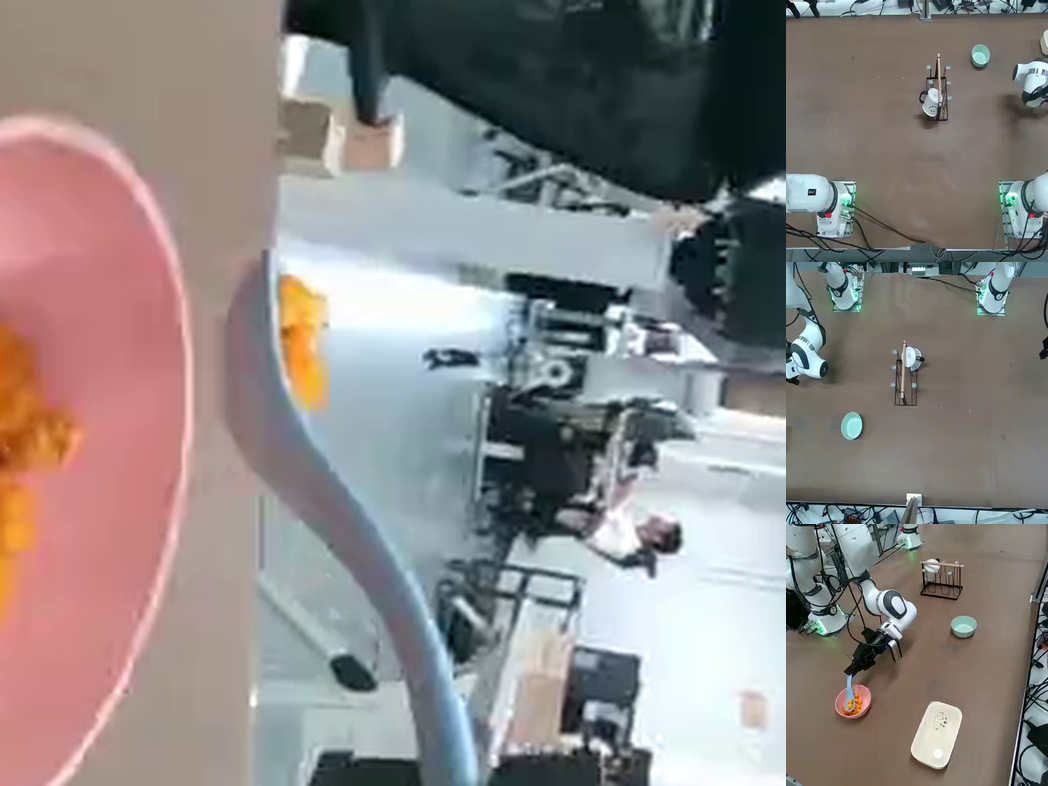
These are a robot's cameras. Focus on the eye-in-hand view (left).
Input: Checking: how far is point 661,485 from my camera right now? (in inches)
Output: 327.1 inches
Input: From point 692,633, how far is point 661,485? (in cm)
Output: 138.3 centimetres
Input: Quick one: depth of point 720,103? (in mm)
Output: 1195 millimetres
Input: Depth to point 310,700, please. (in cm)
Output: 239.8 centimetres
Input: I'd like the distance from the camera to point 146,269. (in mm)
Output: 267 millimetres
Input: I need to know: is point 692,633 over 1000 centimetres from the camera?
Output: No
